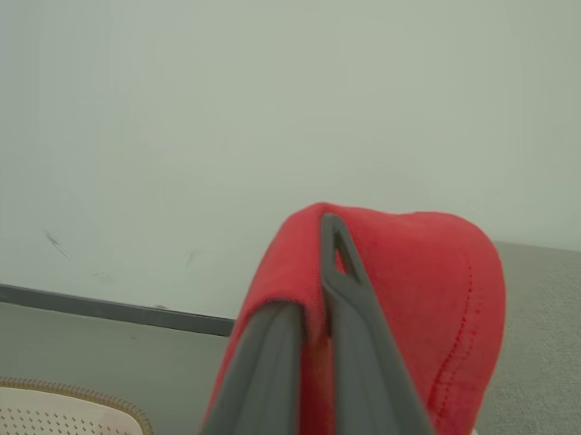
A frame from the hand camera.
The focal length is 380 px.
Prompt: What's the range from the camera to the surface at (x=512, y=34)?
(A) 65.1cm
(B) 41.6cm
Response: B

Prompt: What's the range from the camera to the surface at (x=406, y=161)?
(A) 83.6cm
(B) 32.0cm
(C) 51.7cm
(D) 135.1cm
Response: C

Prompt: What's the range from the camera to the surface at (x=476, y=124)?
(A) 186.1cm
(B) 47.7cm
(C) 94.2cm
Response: B

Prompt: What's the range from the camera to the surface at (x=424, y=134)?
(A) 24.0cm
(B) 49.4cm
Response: B

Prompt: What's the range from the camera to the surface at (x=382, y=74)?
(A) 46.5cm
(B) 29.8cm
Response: A

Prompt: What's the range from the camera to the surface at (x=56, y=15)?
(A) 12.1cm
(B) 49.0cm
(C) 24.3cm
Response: B

